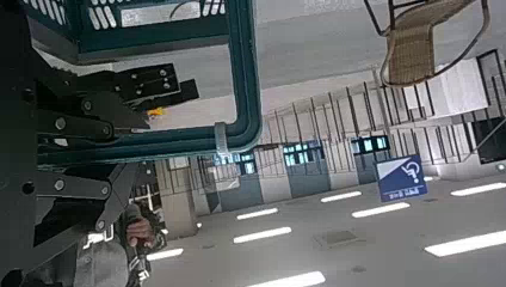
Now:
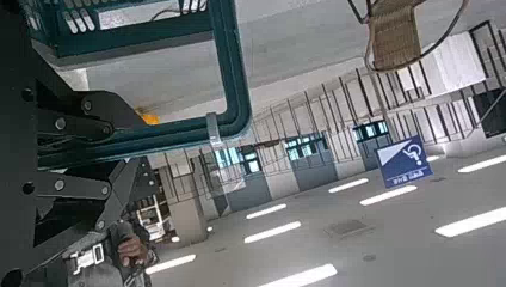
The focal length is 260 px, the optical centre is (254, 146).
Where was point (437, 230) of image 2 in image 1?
[427, 248]
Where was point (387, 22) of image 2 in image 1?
[406, 37]
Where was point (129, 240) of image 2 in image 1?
[138, 222]
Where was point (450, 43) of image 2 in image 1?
[457, 67]
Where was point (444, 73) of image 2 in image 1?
[448, 96]
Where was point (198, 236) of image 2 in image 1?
[187, 230]
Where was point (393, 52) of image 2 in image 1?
[408, 67]
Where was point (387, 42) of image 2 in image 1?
[403, 57]
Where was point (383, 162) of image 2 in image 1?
[381, 175]
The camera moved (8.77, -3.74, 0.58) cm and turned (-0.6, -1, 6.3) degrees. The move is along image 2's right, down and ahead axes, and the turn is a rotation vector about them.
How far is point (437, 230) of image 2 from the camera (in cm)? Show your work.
In image 1: (427, 248)
Lens distortion: small
Corrected for the turn = (427, 248) rotated by (0.6, 1, -6.3) degrees = (443, 226)
Disparity in x = 443 - 437 = 6 px, too small to triangulate
Depth ~ 326.7 cm
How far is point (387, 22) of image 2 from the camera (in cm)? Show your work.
In image 1: (406, 37)
Lens distortion: small
Corrected for the turn = (406, 37) rotated by (0.6, 1, -6.3) degrees = (400, 16)
Disparity in x = 400 - 387 = 13 px
Pixels from centre = 400 - 254 = 146 px
Depth = (focal length * move right - pixels from centre * move ahead) / disparity = (260 * 8.77 - 146 * 0.58) / 13 = (2280.2 - 84.68) / 13 = 2195.52 / 13 = 168.9 cm
